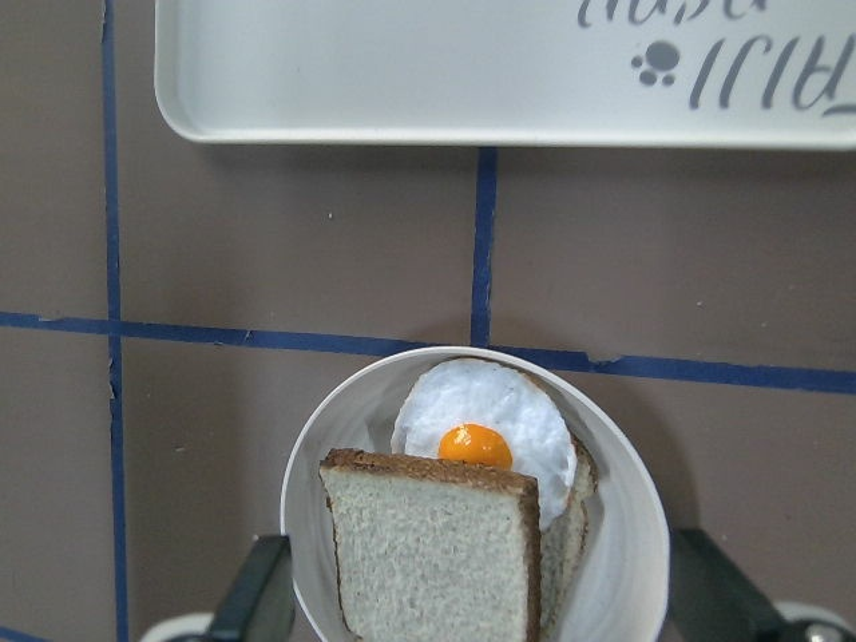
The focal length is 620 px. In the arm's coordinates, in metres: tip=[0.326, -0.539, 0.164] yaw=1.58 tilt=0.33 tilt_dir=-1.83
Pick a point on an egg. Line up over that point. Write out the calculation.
Egg: at (476, 411)
Where the gripper would land: (549, 434)
Error right in the image ≈ -0.034 m
Error up in the image ≈ 0.010 m
Image right, in the arm's axes = (cos(yaw), sin(yaw)) = (cos(1.58), sin(1.58)) = (-0.009, 1.000)
Image up, in the arm's axes = (-sin(yaw), cos(yaw)) = (-1.000, -0.009)
Move = error right · image right + error up · image up = -0.034 · (-0.009, 1.000) + 0.010 · (-1.000, -0.009) = (-0.010, -0.034) m
New position = tip + move = (0.326, -0.539) + (-0.010, -0.034) = (0.316, -0.573) m
Length of the move = √((-0.010)² + (-0.034)²) = 0.035 m
Lined up before moving (within 0.02 m)? 0.035 ≥ 0.02, so no
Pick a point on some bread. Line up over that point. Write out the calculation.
Bread: at (444, 554)
Where the gripper would land: (549, 434)
Error right in the image ≈ -0.050 m
Error up in the image ≈ -0.058 m
Image right, in the arm's axes = (cos(yaw), sin(yaw)) = (cos(1.58), sin(1.58)) = (-0.009, 1.000)
Image up, in the arm's axes = (-sin(yaw), cos(yaw)) = (-1.000, -0.009)
Move = error right · image right + error up · image up = -0.050 · (-0.009, 1.000) + (-0.058) · (-1.000, -0.009) = (0.058, -0.049) m
New position = tip + move = (0.326, -0.539) + (0.058, -0.049) = (0.384, -0.588) m
Length of the move = √(0.058² + (-0.049)²) = 0.076 m
Lined up before moving (within 0.02 m)? 0.076 ≥ 0.02, so no
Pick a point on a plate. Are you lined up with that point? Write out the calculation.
Plate: at (617, 601)
Where the gripper would land: (549, 434)
Error right in the image ≈ 0.028 m
Error up in the image ≈ -0.084 m
Image right, in the arm's axes = (cos(yaw), sin(yaw)) = (cos(1.58), sin(1.58)) = (-0.009, 1.000)
Image up, in the arm's axes = (-sin(yaw), cos(yaw)) = (-1.000, -0.009)
Move = error right · image right + error up · image up = 0.028 · (-0.009, 1.000) + (-0.084) · (-1.000, -0.009) = (0.084, 0.029) m
New position = tip + move = (0.326, -0.539) + (0.084, 0.029) = (0.410, -0.510) m
Length of the move = √(0.084² + 0.029²) = 0.089 m
Lined up (within 0.02 m)? 0.089 ≥ 0.02, so no
